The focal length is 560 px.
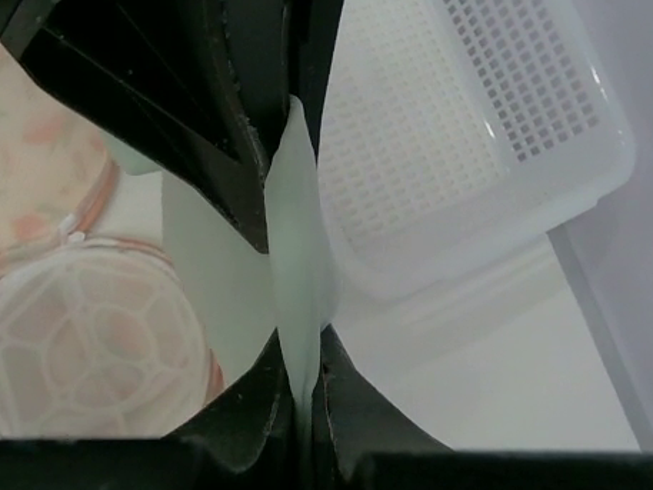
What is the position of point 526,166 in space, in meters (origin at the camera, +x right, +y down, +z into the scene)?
(0.175, -0.069, 0.492)

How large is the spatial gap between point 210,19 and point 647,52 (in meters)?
0.420

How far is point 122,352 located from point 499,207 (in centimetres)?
29.6

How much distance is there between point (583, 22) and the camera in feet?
1.451

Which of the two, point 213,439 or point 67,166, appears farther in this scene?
point 67,166

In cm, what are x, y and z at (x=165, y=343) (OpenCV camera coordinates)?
(-11.2, 6.8, 38.5)

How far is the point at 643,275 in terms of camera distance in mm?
475

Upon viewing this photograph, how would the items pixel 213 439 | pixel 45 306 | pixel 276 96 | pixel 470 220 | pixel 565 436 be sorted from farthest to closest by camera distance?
pixel 565 436 > pixel 470 220 > pixel 45 306 > pixel 276 96 > pixel 213 439

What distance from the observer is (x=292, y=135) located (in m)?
0.119

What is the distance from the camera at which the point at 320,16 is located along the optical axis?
0.110m

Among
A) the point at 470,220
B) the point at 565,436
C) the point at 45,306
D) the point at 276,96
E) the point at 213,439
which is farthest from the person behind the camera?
the point at 565,436

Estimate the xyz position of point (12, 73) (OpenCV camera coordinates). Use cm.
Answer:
(-21.9, -12.0, 38.9)

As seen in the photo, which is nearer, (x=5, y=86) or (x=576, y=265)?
(x=5, y=86)

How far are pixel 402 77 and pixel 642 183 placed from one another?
0.703 ft

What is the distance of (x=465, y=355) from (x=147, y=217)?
0.274 m

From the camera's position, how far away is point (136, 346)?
0.380 m

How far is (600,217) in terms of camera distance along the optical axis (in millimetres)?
492

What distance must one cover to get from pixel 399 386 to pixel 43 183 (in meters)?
0.301

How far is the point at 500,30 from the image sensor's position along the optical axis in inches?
18.73

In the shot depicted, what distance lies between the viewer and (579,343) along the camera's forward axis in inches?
19.78

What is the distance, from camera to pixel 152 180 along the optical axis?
0.409m

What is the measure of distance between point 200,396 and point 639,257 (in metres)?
0.375

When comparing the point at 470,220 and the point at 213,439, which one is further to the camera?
the point at 470,220
